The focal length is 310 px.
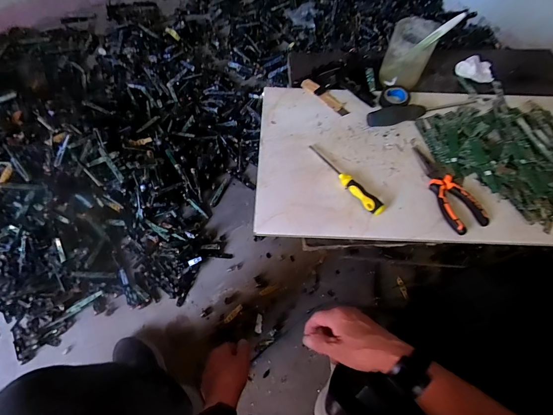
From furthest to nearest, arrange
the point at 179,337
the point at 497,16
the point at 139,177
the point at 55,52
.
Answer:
the point at 55,52 > the point at 497,16 > the point at 139,177 > the point at 179,337

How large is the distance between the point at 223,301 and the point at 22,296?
502 mm

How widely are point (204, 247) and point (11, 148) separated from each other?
1.780 feet

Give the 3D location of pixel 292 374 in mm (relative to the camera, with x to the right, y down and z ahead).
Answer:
(40, 411, 774)

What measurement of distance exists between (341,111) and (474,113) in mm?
238

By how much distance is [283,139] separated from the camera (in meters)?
0.543

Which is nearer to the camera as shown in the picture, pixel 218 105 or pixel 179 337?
pixel 179 337

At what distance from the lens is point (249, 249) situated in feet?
2.992

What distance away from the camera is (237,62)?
1.165m

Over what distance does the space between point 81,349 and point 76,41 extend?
1090mm

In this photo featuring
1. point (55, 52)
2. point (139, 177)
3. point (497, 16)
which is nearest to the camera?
point (139, 177)

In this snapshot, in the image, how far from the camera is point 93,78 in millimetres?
1122

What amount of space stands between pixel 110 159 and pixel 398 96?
2.351 ft

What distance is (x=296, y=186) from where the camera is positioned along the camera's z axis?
50.5 centimetres

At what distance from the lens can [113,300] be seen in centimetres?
82.9

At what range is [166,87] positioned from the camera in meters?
1.100

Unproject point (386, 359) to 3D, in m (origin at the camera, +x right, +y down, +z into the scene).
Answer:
(0.127, 0.176, 0.363)

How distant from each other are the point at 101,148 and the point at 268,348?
672mm

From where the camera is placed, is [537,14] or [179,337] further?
[537,14]

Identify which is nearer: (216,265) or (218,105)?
(216,265)

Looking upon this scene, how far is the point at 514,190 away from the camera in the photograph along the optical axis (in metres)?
0.478

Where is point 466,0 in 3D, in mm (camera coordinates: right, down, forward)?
(666, -725, 1101)

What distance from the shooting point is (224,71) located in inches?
45.46
